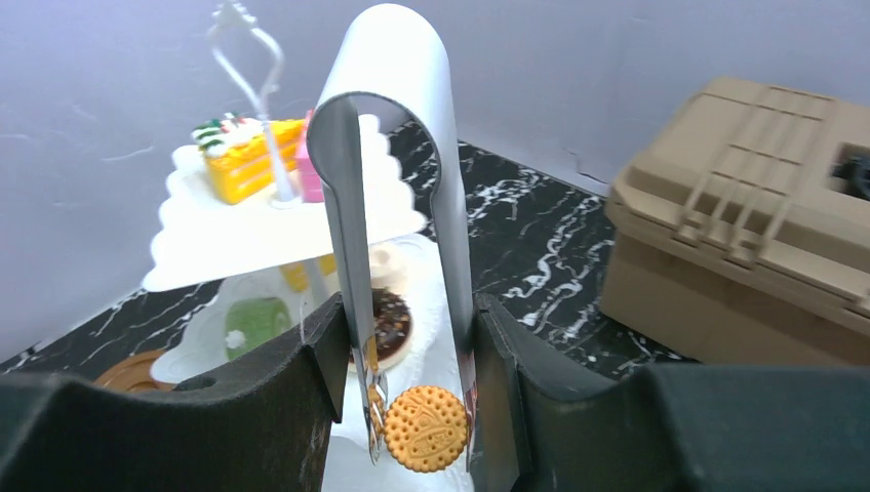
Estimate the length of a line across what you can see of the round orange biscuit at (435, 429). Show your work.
Physical size ≈ 2.4 cm
Opposite edges: (386, 429), (467, 429)
Size in pixels = 467 - 386 = 81 px
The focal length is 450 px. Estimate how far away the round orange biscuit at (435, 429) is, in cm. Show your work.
Distance = focal length × physical size / size in pixels = 450 × 2.4 / 81 = 13.3 cm
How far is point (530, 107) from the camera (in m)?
0.70
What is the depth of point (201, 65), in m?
0.57
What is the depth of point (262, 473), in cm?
6.9
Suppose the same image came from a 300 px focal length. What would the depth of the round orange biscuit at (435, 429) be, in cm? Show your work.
Distance = focal length × physical size / size in pixels = 300 × 2.4 / 81 = 8.9 cm
